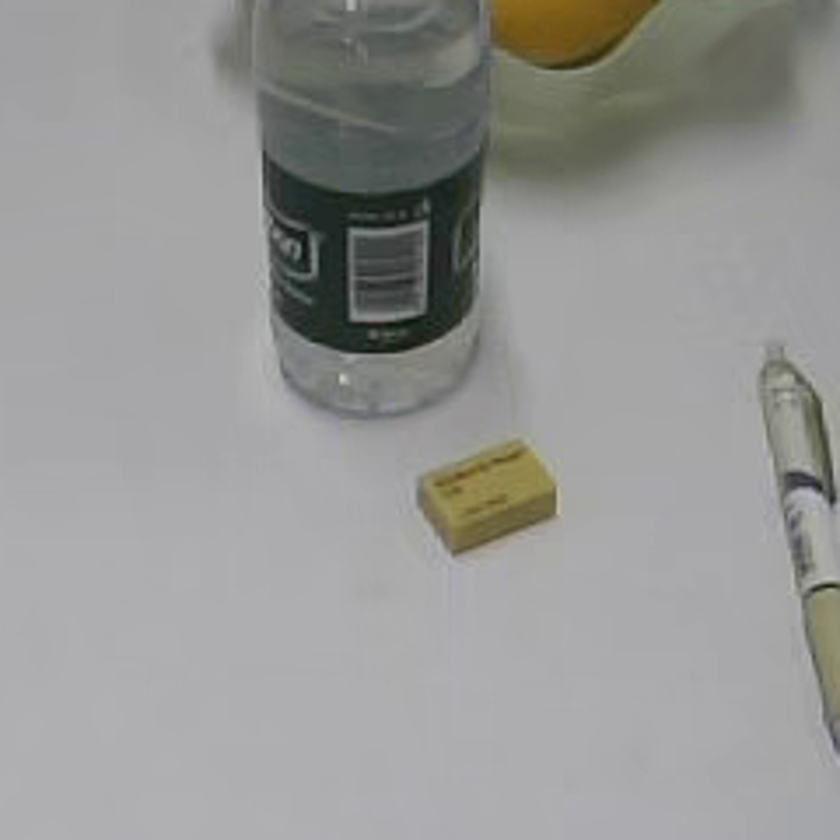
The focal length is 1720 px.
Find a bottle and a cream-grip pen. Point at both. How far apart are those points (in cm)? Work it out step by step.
Bottle: pixel (376, 1), depth ≈ 39.7 cm
Cream-grip pen: pixel (785, 397), depth ≈ 47.4 cm
Difference across the image ≈ 13.8 cm
Depth difference = 47.4 − 39.7 = 7.7 cm
Straight-line distance = √(difference across the image² + depth difference²) = √(13.8² + 7.7²) = 15.8 cm
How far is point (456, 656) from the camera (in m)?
0.431
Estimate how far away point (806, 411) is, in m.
0.470
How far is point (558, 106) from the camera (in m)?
0.546
